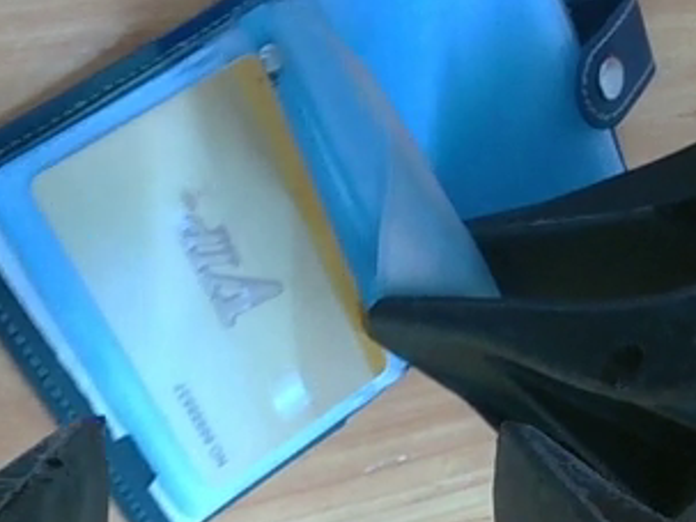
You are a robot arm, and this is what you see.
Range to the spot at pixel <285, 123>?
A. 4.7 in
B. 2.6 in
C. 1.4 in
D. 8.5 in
D
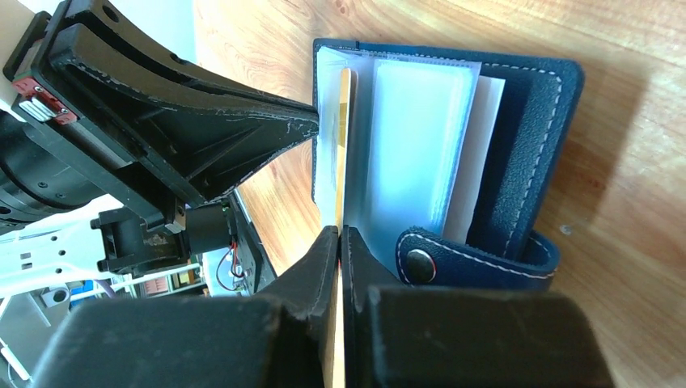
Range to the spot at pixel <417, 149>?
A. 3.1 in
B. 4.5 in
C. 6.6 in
B
